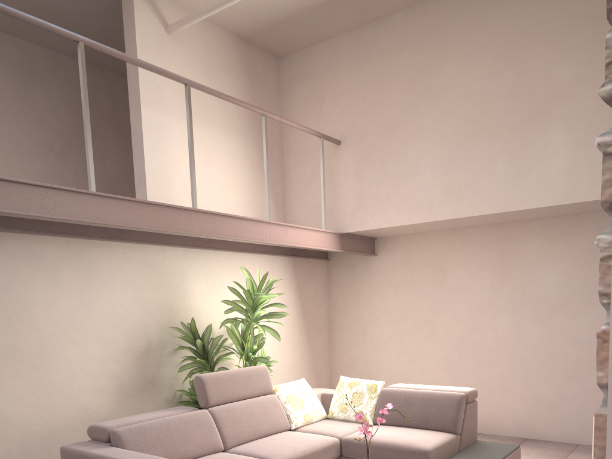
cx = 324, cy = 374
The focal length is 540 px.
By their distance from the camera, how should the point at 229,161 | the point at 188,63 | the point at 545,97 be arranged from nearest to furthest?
the point at 545,97 → the point at 188,63 → the point at 229,161

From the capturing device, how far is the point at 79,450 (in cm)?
340

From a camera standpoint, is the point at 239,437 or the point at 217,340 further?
the point at 217,340

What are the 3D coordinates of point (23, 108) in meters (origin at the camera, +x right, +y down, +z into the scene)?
(-3.11, -2.74, 5.58)

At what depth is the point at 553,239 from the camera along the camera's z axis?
5313 mm

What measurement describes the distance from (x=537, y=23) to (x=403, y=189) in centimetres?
173

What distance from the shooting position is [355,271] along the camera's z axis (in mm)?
6689

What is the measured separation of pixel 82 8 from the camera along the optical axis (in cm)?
503

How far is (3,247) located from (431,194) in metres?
3.71

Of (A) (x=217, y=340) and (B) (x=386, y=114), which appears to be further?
(B) (x=386, y=114)

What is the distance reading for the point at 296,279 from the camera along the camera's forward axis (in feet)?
21.1

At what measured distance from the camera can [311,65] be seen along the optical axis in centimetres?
591

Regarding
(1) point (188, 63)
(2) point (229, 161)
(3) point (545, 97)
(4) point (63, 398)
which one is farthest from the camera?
(2) point (229, 161)

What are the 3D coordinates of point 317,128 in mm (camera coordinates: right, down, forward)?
(-74, -2709, 5964)

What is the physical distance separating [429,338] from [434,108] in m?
2.37

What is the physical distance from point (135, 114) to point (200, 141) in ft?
2.23

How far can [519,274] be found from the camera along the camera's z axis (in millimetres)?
5545

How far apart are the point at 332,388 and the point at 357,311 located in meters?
1.07

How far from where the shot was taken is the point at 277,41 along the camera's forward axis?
5763mm

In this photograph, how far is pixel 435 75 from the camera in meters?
5.12

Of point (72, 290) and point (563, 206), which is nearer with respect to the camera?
point (72, 290)

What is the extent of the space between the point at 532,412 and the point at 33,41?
643 cm

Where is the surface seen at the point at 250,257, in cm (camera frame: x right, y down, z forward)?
(-79, -125, 580)
